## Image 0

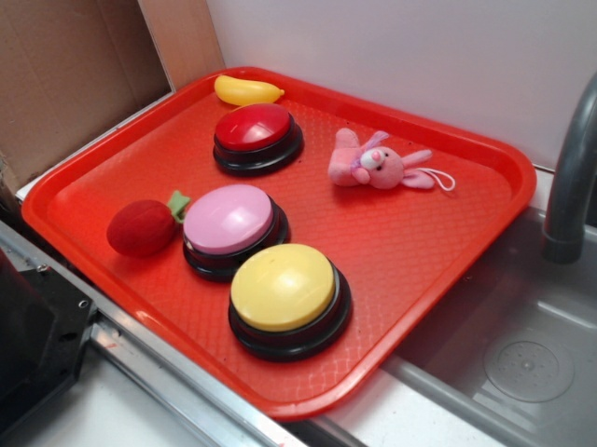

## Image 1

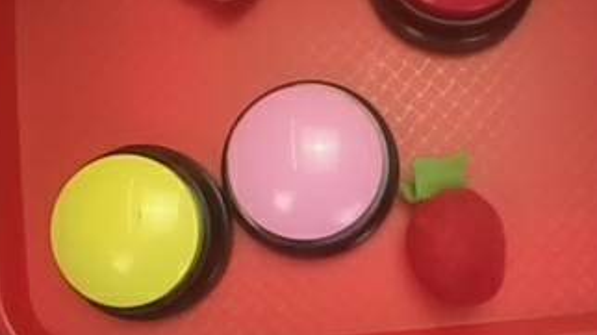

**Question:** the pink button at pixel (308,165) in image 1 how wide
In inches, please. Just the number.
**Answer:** 3.2

